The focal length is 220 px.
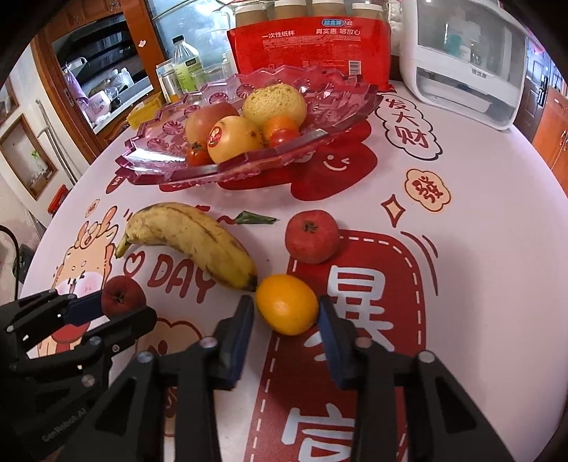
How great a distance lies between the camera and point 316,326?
0.123m

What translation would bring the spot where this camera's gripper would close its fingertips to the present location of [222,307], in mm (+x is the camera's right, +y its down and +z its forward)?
(-44, 6, 10)

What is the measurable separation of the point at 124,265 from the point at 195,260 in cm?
11.1

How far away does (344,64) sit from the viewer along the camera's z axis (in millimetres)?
270

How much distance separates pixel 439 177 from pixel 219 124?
221mm

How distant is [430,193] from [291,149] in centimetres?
14.2

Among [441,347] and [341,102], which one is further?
[341,102]

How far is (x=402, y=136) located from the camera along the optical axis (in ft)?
0.712

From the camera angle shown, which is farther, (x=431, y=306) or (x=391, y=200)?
(x=391, y=200)

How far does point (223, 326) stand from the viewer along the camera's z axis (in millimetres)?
92

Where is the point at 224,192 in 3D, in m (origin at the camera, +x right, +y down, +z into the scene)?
(-0.058, -0.050, 0.201)

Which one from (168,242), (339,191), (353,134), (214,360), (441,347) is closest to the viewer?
(214,360)

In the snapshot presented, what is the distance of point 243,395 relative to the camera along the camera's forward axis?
10.6cm

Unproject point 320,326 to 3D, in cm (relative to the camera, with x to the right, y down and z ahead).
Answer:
(1.8, 4.2, 10.5)

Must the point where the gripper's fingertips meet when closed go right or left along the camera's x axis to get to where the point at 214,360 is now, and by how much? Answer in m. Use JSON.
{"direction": "left", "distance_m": 0.028}

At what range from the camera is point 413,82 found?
251mm

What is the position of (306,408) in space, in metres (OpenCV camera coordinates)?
(0.012, 0.093, 0.097)

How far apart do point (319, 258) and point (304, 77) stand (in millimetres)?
262

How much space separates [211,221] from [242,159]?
0.054m

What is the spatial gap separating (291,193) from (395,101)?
0.966 ft

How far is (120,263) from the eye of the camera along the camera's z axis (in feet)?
0.578

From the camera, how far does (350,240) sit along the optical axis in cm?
15.2

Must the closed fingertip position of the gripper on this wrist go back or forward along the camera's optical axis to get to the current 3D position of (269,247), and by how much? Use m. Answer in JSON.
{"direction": "forward", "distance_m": 0.030}

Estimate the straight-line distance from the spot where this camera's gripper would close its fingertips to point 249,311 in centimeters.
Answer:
2.9

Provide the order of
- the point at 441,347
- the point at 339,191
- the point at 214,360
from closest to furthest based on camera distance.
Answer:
the point at 214,360
the point at 441,347
the point at 339,191

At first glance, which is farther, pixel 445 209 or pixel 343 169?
pixel 343 169

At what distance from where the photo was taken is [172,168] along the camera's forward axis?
190 millimetres
